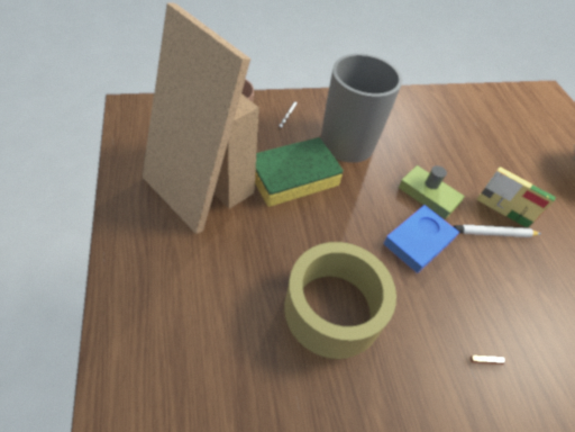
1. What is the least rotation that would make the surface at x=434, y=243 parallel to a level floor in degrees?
1
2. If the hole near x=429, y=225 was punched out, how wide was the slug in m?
0.025
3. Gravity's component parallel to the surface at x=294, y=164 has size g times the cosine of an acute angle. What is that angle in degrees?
90
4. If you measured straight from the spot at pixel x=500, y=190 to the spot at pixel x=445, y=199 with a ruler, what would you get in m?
0.066
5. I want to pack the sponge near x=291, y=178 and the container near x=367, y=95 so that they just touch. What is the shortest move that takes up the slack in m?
0.010
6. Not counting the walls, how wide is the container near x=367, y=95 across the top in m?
0.074
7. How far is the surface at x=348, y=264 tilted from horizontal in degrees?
90
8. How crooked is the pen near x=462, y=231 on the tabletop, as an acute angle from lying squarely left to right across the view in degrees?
0
